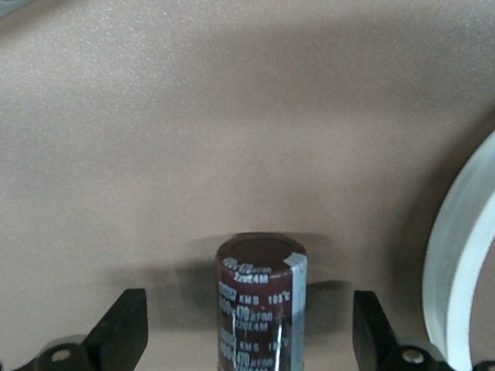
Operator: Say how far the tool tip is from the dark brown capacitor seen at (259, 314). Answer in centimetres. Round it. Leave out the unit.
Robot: 4
